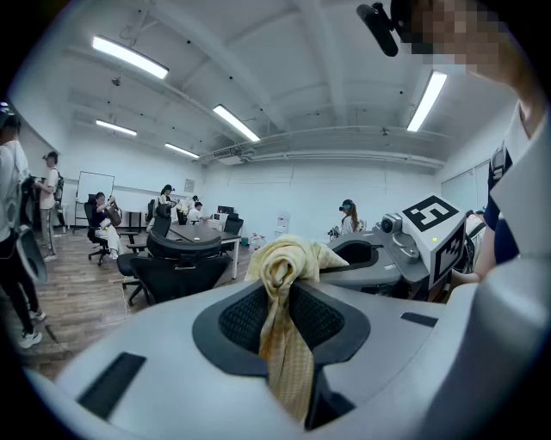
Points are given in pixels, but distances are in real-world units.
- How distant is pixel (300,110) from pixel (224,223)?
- 3.78 metres
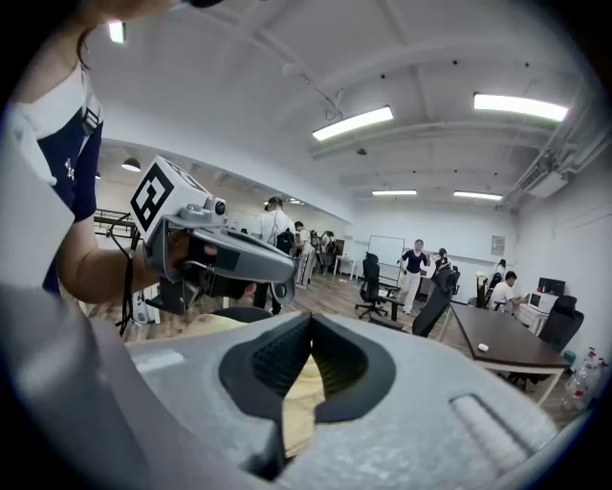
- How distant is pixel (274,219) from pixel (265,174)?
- 2.11 metres
